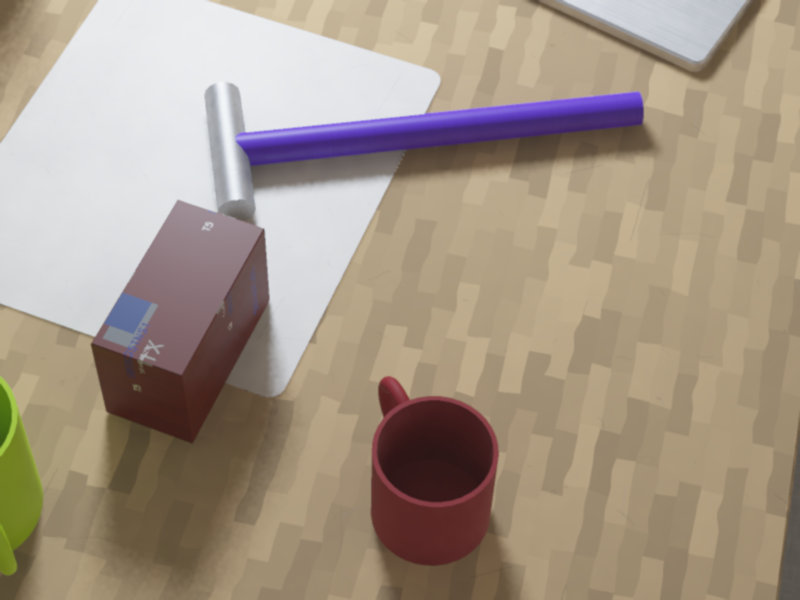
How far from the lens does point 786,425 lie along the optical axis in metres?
1.134

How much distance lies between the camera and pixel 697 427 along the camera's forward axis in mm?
1132

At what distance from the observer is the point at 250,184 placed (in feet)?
3.979

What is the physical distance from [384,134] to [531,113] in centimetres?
10.9

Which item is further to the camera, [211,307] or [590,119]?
[590,119]

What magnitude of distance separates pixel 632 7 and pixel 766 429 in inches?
14.78

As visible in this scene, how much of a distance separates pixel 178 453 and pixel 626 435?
29.3 cm

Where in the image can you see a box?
[182, 320]

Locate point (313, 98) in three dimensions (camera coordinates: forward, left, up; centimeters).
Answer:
(128.6, 6.5, 15.1)

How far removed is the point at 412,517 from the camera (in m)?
1.022

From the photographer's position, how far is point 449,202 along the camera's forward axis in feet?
4.048

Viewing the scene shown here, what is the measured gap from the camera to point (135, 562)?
1068 mm

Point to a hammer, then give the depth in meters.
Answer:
(386, 134), 1.237 meters

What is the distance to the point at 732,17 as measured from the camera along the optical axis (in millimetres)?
1328

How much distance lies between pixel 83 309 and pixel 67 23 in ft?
0.887

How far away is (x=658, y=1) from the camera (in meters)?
1.336

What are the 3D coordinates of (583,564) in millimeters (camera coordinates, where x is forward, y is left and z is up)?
(1074, -115, -165)

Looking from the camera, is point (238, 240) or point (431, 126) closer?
point (238, 240)

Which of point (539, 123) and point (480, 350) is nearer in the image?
point (480, 350)
